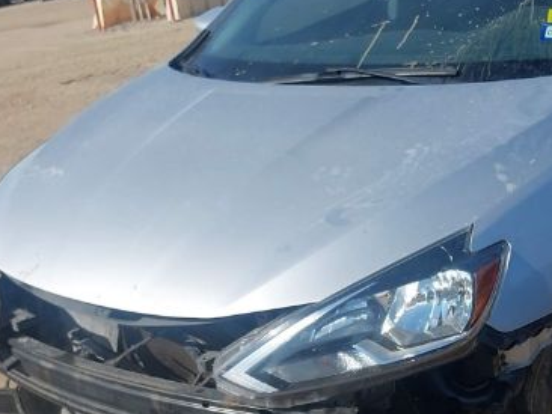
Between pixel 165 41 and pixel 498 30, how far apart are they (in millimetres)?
12843

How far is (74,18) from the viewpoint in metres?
25.4

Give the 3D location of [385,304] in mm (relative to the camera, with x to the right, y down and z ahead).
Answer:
(247, 223, 2242)

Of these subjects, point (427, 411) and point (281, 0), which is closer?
point (427, 411)

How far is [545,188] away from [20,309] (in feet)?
4.75

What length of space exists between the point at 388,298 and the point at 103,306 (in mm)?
713

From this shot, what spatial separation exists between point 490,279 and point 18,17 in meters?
30.2

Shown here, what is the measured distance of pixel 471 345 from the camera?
223cm

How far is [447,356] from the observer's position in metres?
2.21

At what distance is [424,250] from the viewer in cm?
230

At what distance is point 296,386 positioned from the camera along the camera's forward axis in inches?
86.6

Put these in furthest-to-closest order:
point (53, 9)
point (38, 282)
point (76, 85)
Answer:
point (53, 9), point (76, 85), point (38, 282)

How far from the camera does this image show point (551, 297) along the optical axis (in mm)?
2384

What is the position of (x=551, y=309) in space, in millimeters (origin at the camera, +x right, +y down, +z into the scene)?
(663, 248, 2389)

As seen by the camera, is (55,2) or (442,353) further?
(55,2)

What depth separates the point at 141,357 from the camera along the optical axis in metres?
2.49

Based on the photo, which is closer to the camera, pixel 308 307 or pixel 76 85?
pixel 308 307

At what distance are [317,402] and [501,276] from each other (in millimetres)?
520

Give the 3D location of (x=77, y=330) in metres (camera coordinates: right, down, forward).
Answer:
(-0.53, 0.33, 2.63)

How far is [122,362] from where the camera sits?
2.50m

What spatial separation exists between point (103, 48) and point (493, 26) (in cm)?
1362

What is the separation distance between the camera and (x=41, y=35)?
2151 cm

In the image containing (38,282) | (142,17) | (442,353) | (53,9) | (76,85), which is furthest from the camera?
(53,9)
